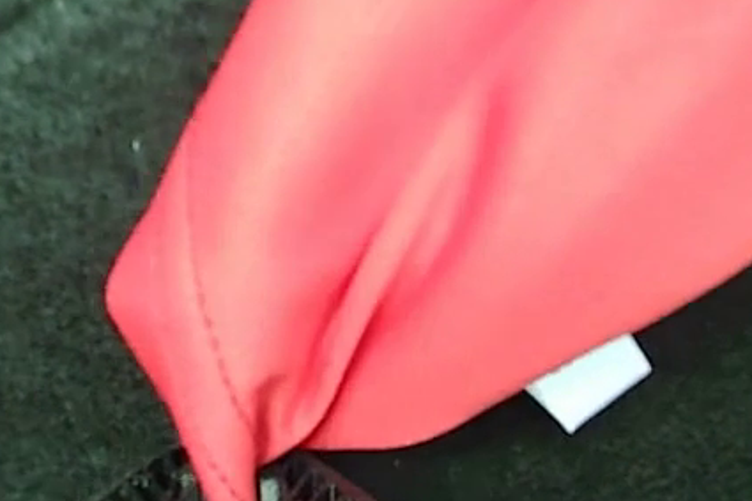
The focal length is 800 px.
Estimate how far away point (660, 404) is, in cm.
13.7
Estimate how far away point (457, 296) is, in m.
0.120
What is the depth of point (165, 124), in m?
0.122
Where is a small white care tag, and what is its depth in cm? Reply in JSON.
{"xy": [586, 385], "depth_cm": 13.6}
